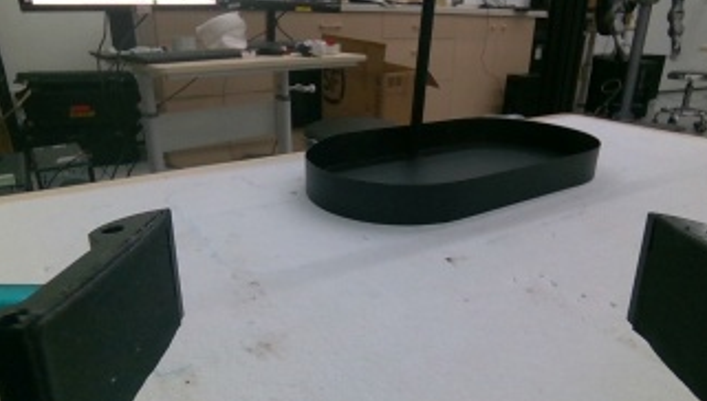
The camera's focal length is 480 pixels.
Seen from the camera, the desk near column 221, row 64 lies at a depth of 144.2 cm.
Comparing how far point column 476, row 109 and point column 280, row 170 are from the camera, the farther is point column 476, row 109.
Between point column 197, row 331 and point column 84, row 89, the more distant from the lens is point column 84, row 89.
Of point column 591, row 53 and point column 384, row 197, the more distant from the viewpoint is point column 591, row 53.
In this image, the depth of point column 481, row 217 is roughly 37.8 cm.
